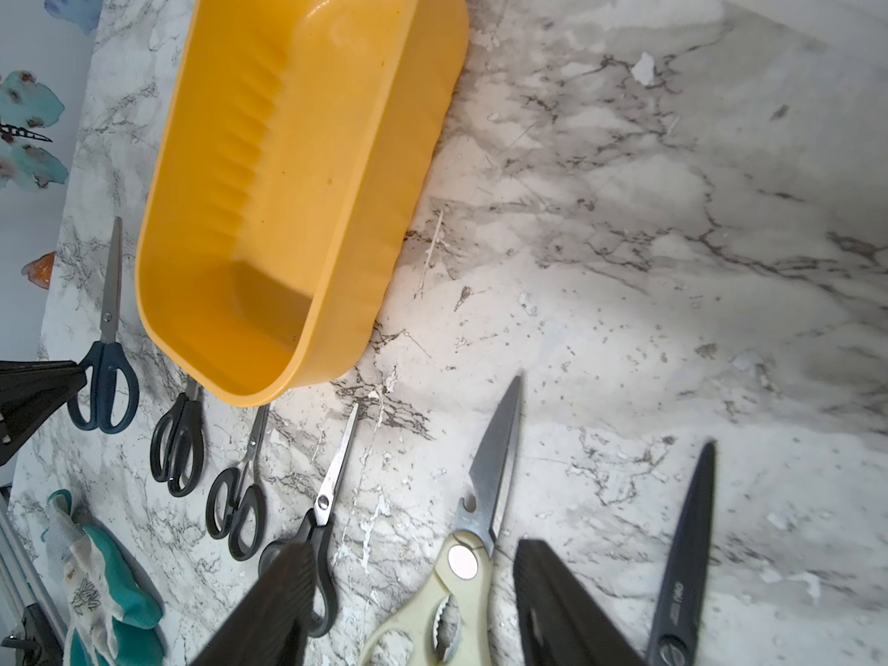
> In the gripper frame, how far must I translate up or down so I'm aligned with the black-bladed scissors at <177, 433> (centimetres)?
down: 11.3 cm
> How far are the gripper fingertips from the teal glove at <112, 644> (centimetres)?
around 38.0 cm
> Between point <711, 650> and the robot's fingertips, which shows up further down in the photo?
point <711, 650>
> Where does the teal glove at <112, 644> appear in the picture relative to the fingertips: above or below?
below
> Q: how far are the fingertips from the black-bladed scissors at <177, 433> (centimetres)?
around 28.7 cm
